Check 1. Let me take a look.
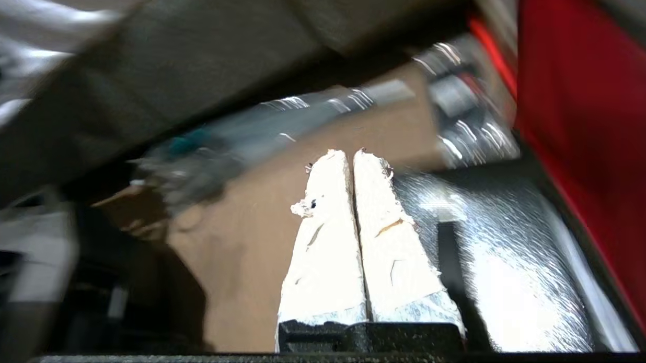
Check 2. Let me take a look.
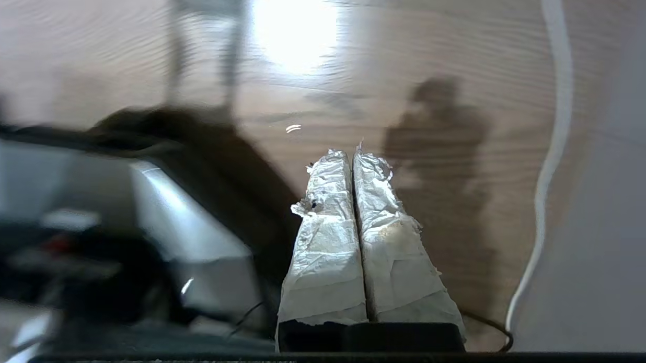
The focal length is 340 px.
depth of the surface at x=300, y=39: 21.2 inches
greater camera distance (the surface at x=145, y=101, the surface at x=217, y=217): The surface at x=145, y=101
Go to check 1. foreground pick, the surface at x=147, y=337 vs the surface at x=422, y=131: The surface at x=147, y=337
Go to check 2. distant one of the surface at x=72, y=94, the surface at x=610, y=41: The surface at x=72, y=94
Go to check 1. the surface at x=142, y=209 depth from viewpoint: 31.1 inches
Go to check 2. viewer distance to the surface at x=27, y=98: 23.8 inches
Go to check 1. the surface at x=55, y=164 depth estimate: 30.4 inches
